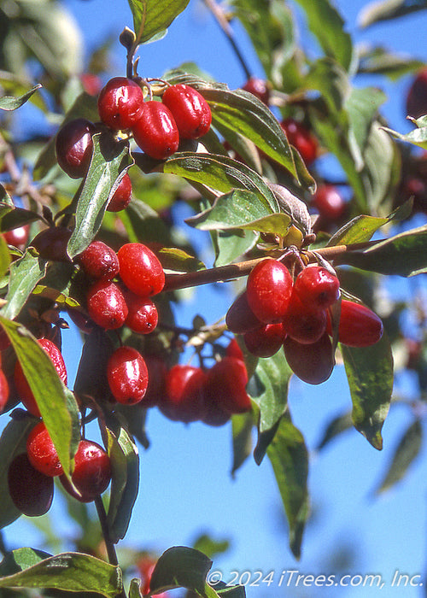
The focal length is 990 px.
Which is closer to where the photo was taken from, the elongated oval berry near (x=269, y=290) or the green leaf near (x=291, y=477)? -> elongated oval berry
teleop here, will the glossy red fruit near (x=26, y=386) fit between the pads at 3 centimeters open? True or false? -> true
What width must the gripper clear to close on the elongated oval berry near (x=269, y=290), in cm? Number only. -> 1.1
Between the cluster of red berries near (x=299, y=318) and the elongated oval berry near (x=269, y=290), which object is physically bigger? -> cluster of red berries
